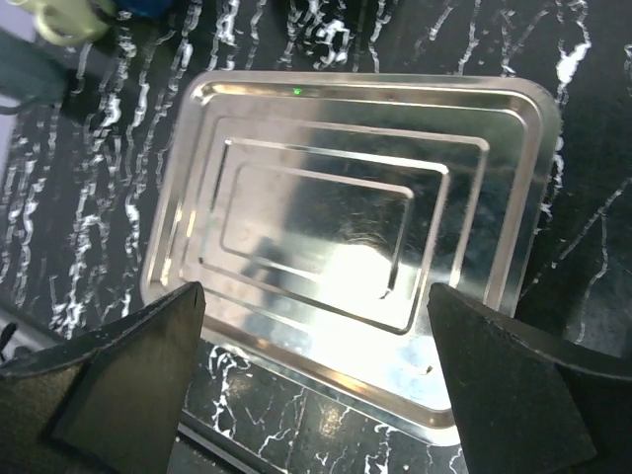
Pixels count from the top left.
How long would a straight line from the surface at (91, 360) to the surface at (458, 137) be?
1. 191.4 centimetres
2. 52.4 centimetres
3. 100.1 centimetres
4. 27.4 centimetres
4
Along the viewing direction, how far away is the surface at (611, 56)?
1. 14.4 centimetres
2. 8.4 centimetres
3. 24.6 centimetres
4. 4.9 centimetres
3
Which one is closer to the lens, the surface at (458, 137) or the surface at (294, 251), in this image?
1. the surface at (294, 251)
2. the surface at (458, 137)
2
